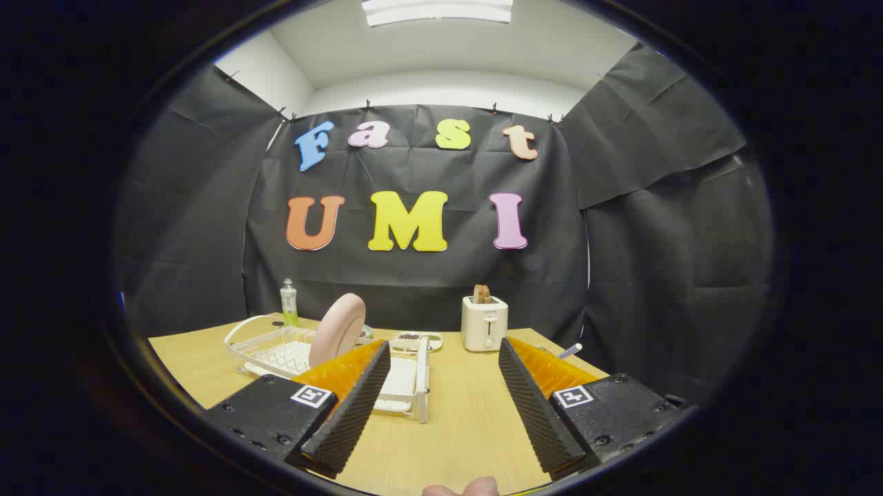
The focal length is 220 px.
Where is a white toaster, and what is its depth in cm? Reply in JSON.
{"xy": [484, 322], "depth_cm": 59.6}
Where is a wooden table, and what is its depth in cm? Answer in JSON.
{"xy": [455, 414], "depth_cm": 25.9}
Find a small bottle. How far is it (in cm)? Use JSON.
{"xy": [289, 304], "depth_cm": 60.1}
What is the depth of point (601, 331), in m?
0.82
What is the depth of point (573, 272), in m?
0.98
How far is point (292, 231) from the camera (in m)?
0.89
